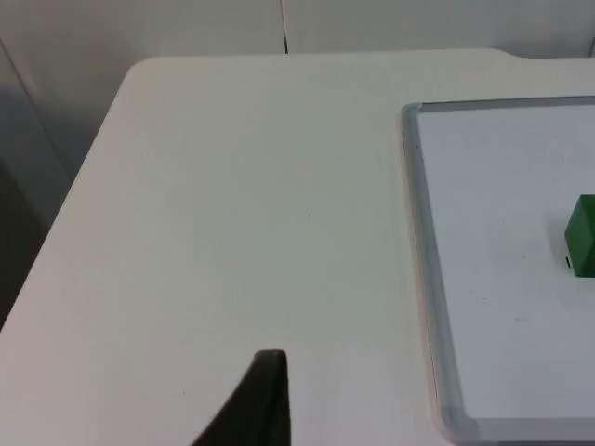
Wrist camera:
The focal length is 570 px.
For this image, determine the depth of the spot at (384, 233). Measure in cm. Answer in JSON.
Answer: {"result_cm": 53.4}
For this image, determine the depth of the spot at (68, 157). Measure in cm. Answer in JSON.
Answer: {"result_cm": 91.4}
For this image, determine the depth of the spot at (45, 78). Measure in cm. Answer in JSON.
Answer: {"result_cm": 80.3}
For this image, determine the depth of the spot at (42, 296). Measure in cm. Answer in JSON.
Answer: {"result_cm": 50.8}
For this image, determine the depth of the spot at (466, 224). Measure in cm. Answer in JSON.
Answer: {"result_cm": 53.3}
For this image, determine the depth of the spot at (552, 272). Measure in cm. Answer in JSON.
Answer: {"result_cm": 48.8}
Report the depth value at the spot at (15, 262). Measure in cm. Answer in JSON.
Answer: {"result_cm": 109.9}
